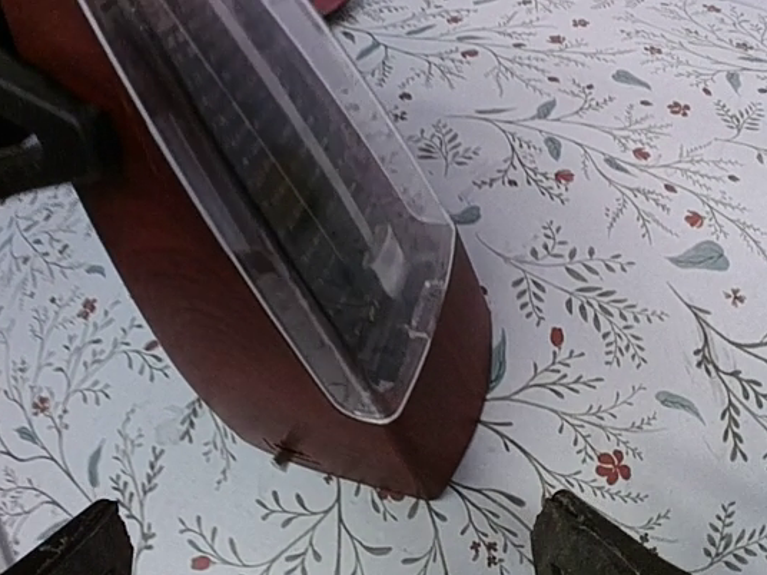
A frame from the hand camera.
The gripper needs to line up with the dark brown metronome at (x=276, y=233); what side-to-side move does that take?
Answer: left by 1.1 centimeters
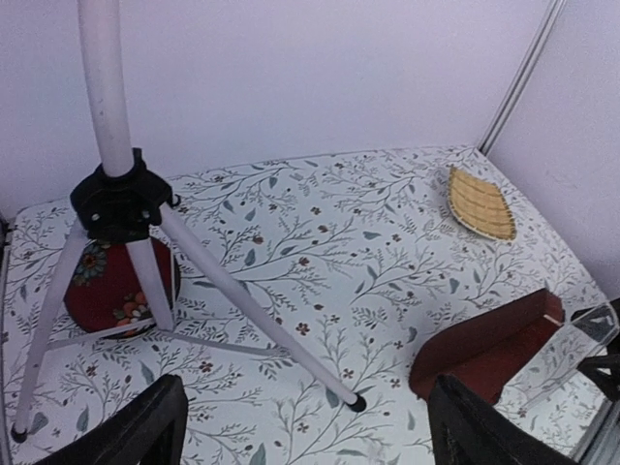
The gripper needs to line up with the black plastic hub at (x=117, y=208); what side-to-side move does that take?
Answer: left by 10.7 centimeters
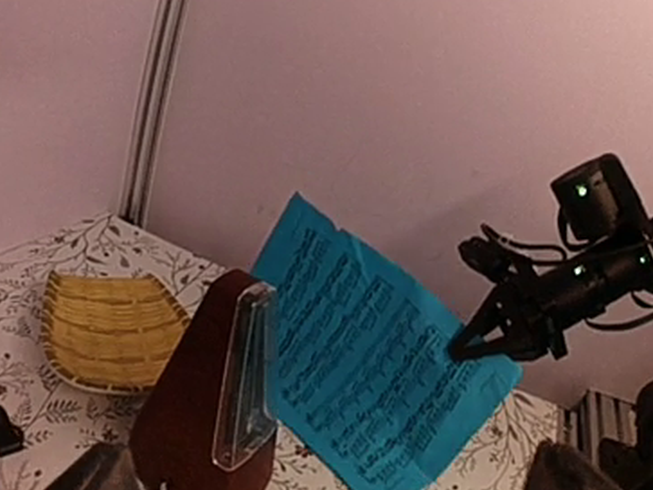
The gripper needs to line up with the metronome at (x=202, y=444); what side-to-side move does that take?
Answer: left by 9.6 centimeters
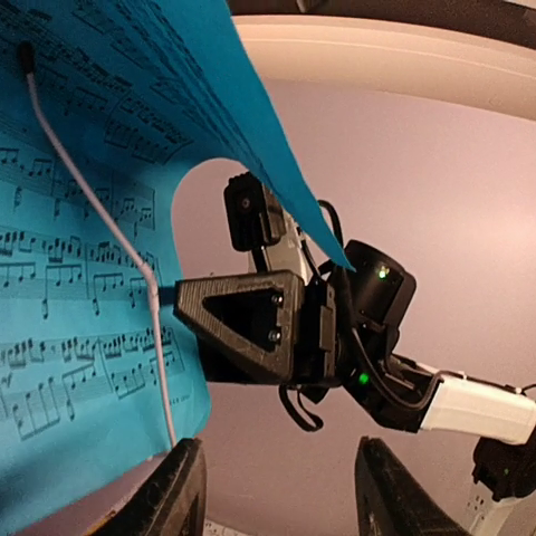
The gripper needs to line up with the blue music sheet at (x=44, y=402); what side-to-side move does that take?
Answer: left by 8.2 centimeters
